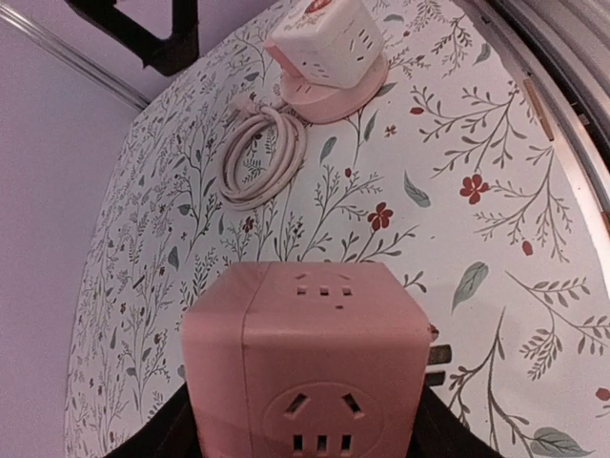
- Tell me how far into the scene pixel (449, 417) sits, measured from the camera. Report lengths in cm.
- Roughly 6.2 cm.
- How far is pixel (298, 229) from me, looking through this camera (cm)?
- Roughly 24.5 cm.
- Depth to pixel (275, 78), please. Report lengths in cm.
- Roughly 36.1 cm.
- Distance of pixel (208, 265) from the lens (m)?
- Roughly 0.295 m.
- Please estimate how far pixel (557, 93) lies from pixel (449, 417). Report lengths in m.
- Roughly 0.228 m.
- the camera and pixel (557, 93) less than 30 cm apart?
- Yes.
